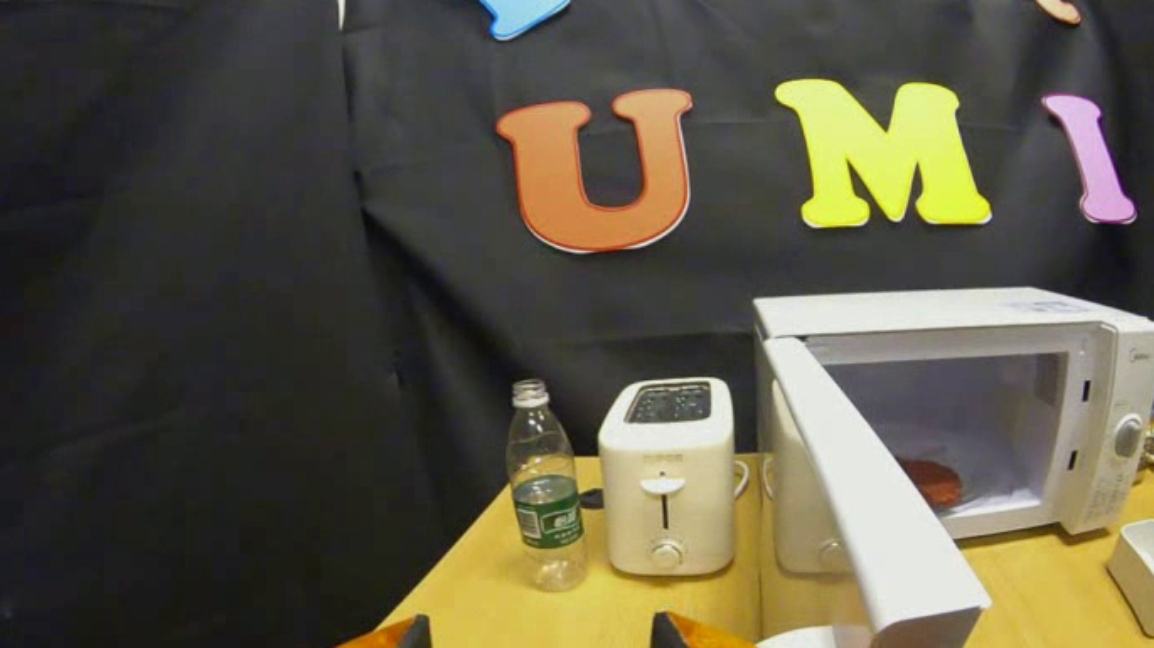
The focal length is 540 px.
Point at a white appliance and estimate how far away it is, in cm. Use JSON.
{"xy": [671, 418], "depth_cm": 47.0}
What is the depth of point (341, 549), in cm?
75.3
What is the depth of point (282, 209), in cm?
66.5
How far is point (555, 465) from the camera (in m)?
0.44
